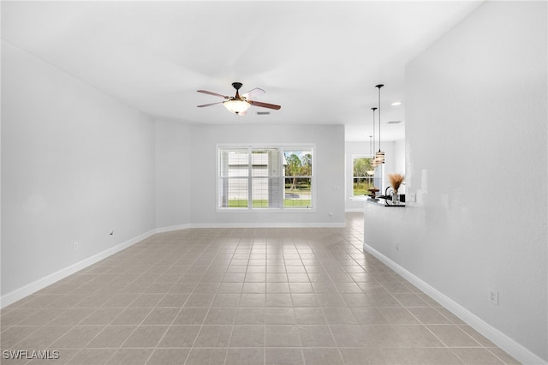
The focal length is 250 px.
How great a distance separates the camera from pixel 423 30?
240 cm

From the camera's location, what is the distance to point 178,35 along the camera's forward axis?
248 centimetres

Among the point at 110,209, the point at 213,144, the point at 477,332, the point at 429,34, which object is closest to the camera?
the point at 477,332

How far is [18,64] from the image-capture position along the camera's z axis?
2736mm

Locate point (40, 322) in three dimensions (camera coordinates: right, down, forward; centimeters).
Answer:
(-216, 130, 229)

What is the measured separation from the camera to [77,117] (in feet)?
11.8

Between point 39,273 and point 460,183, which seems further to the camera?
point 39,273

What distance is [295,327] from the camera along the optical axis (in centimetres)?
219

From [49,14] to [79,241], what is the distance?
9.47 feet

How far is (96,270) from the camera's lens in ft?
11.8

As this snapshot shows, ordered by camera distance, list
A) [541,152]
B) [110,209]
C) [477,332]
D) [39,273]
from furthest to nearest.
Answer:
1. [110,209]
2. [39,273]
3. [477,332]
4. [541,152]

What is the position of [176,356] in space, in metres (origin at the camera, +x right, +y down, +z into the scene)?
(-0.73, 1.30, 1.85)

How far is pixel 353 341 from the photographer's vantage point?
2010mm

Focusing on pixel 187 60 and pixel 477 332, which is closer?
pixel 477 332

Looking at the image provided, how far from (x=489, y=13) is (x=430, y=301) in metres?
2.72

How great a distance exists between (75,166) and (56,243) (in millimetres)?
1082

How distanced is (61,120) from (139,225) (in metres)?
2.67

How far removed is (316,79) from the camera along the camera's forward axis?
3609 millimetres

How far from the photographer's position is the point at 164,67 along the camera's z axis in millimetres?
3184

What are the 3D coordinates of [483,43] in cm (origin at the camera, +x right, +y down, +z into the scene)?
(175, -117, 206)

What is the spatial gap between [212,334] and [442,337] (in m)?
1.92

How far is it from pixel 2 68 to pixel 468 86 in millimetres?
4616

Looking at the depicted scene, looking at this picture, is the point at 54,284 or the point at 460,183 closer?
the point at 460,183
